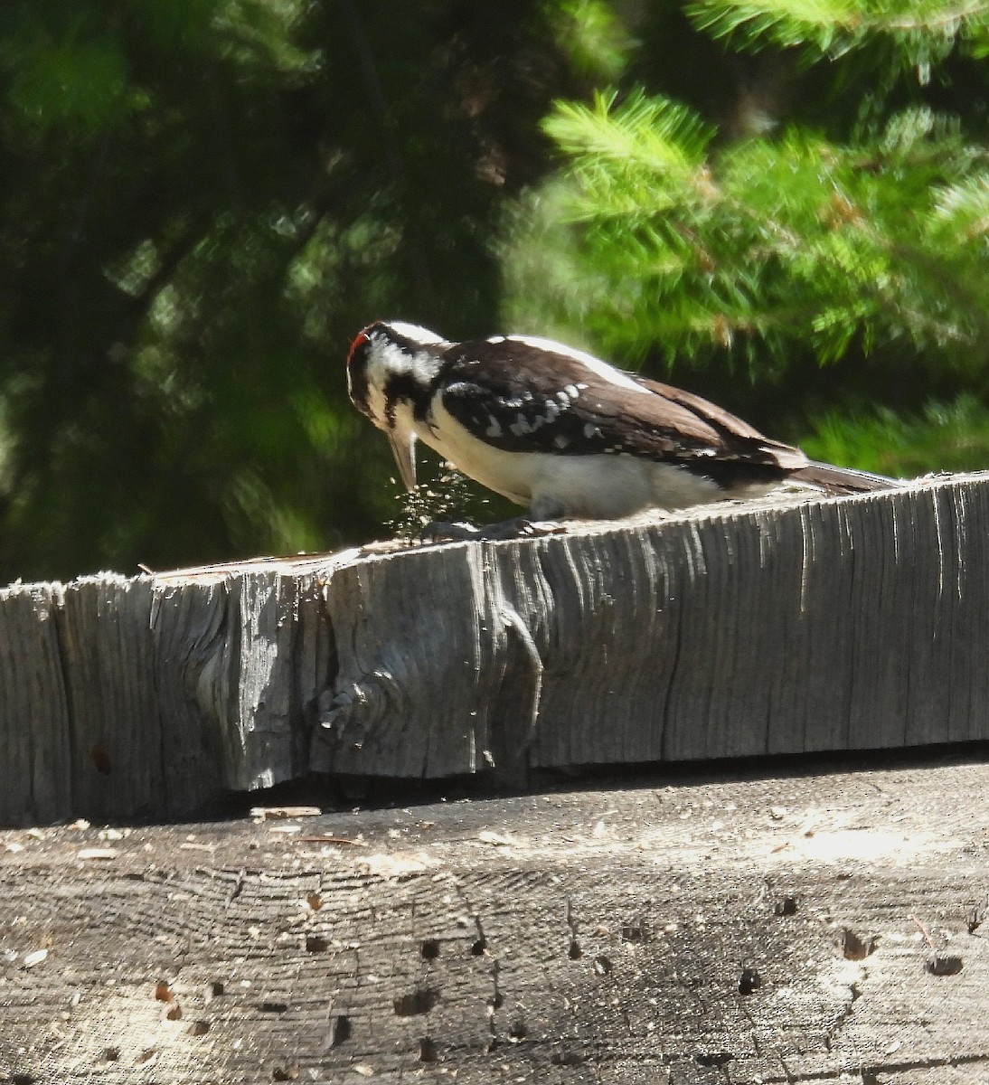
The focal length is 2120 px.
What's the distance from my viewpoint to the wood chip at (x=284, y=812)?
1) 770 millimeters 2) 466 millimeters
1) 770 millimeters
